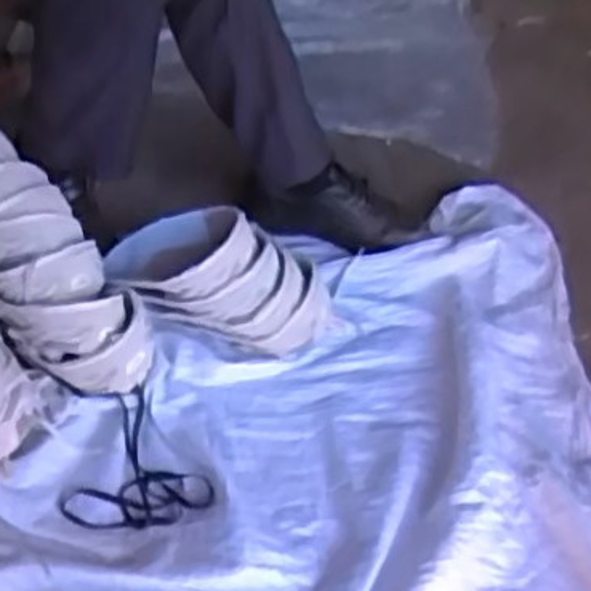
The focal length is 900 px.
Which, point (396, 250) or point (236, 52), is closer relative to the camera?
point (236, 52)

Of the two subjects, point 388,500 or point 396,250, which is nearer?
point 388,500

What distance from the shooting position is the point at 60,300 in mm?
961

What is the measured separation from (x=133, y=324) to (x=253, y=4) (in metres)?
0.372

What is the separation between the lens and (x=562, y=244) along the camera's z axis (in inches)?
50.64

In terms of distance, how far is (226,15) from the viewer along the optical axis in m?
0.962

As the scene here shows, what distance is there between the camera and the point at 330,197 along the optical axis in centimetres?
118.7

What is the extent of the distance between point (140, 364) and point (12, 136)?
32.0cm

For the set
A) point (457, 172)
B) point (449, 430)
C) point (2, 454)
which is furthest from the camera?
point (457, 172)

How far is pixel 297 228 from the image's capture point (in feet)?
4.028

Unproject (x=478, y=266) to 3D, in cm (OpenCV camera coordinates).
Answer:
(24.0, -3.9, 121.9)

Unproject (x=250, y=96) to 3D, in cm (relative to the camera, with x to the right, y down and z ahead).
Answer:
(-5.4, -23.7, 107.4)

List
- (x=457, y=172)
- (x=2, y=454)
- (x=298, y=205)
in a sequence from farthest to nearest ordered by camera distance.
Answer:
(x=457, y=172)
(x=298, y=205)
(x=2, y=454)

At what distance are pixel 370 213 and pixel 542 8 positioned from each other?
64.1 cm

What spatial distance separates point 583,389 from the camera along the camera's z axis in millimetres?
1129

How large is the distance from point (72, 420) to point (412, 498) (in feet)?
1.265

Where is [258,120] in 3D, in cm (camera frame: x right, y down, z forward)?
(-4.6, -21.4, 110.4)

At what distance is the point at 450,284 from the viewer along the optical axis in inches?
47.38

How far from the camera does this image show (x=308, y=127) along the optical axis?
109.3cm

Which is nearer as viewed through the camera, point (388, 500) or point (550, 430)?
point (388, 500)

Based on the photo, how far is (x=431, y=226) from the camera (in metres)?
1.276

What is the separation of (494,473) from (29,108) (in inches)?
26.44

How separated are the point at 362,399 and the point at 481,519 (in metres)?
0.200
